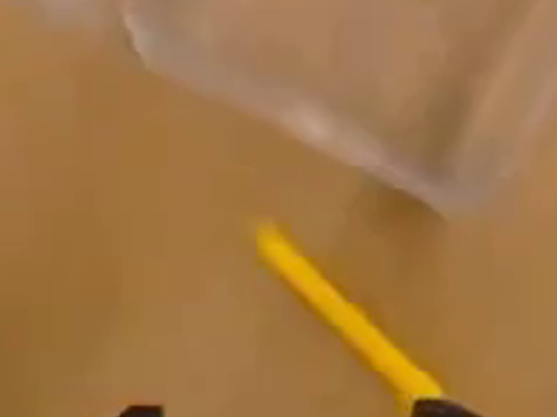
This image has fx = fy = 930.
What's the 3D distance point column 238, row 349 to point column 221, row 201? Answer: That's roughly 5.2 centimeters.
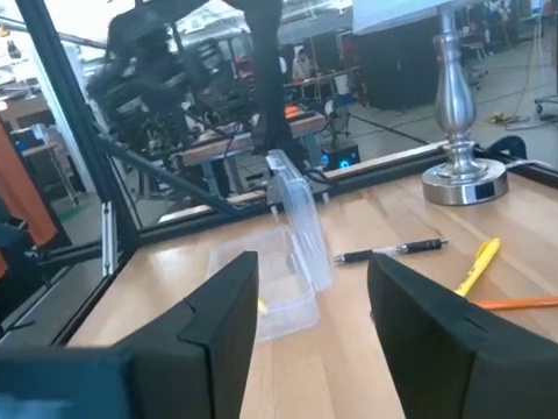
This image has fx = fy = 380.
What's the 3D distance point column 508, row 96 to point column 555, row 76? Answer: That's roughly 41.2 centimeters.
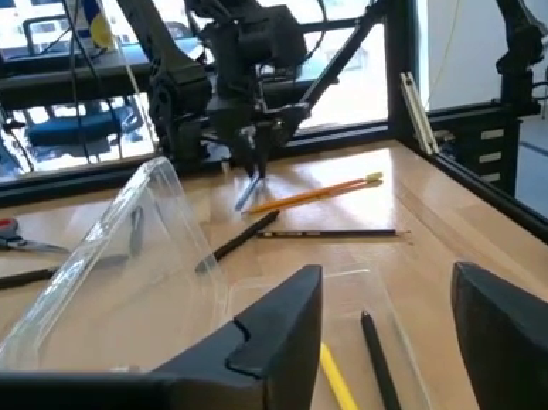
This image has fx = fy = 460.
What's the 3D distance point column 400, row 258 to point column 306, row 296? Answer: That's roughly 38.5 centimeters.
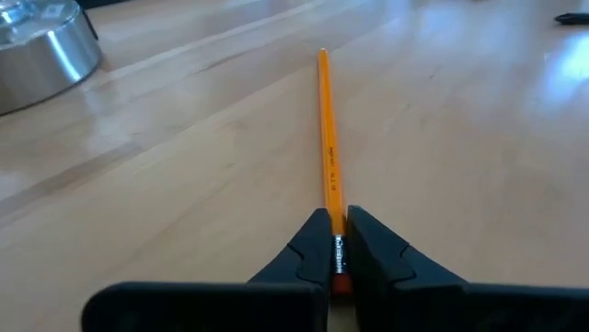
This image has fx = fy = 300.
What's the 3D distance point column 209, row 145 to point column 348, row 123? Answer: That's roughly 7.7 centimeters.
